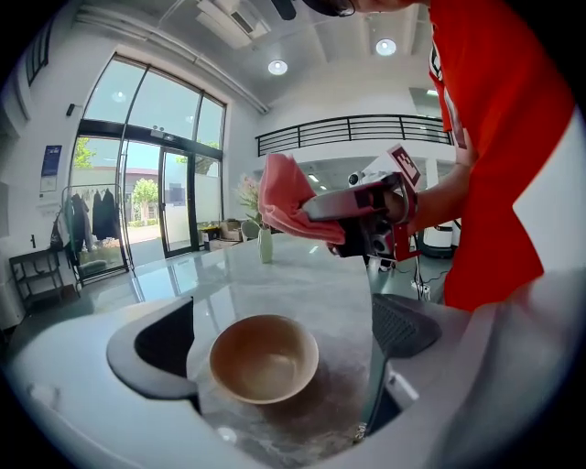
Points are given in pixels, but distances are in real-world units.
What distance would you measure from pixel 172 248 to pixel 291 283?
11.369ft

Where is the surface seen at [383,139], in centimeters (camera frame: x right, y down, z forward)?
(265.9, -264.7, 308.3)

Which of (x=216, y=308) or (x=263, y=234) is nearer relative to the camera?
(x=216, y=308)

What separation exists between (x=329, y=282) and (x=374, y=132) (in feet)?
15.778

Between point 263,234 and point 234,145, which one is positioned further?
point 234,145

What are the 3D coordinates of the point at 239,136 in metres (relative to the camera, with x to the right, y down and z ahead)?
(-1.641, -3.097, 3.838)

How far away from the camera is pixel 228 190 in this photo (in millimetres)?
3806

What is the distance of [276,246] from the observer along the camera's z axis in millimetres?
799

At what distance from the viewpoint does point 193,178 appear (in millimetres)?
2920

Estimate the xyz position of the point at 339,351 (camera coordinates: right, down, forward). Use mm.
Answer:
(75, 181, 166)

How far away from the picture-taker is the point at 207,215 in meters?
3.484

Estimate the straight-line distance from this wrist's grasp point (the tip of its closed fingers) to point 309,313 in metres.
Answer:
0.193

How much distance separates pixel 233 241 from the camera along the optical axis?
317.1 centimetres

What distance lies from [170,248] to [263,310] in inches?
136.95

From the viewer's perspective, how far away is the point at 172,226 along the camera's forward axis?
2573 millimetres

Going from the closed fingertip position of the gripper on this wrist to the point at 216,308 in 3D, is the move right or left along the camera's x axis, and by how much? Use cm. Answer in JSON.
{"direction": "left", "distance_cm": 17.9}

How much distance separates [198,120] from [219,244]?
11.173 ft

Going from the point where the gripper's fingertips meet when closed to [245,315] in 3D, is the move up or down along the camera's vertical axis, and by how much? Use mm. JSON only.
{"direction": "down", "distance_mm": 122}

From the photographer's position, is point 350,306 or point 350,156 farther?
point 350,156

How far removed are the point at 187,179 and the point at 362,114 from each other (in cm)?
525.2

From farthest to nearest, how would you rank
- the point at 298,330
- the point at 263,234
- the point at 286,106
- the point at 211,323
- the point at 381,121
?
1. the point at 286,106
2. the point at 381,121
3. the point at 263,234
4. the point at 211,323
5. the point at 298,330

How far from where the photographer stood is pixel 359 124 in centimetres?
330.0

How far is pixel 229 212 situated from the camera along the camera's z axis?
3878 mm

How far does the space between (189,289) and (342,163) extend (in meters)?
4.937

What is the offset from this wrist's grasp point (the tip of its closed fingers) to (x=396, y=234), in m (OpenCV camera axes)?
(0.122, -0.051, 0.034)

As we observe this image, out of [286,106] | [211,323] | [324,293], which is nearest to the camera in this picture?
[211,323]

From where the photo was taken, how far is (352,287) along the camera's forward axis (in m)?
0.348
